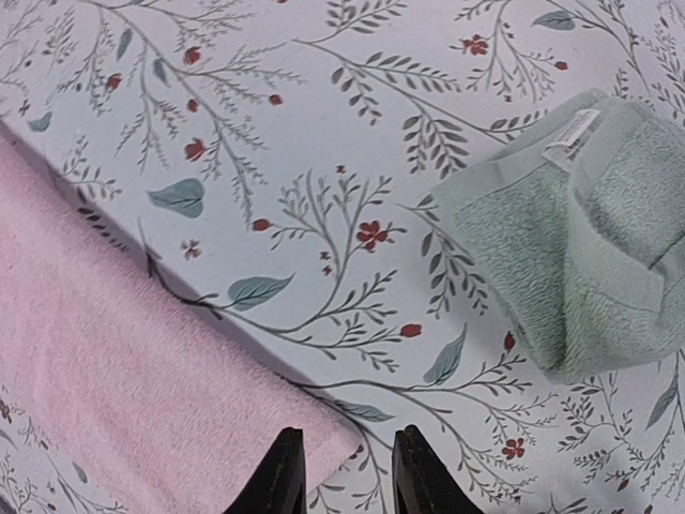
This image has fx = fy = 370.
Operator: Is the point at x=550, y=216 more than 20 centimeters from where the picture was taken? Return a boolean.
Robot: false
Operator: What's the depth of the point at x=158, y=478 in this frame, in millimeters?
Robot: 172 millimeters
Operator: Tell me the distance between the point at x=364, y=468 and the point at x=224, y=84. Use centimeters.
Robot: 20.9 centimeters
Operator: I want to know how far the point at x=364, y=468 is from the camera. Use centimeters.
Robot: 16.6 centimeters
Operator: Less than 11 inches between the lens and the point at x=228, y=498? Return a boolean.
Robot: true
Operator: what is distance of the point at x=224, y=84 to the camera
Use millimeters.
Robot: 165 millimeters
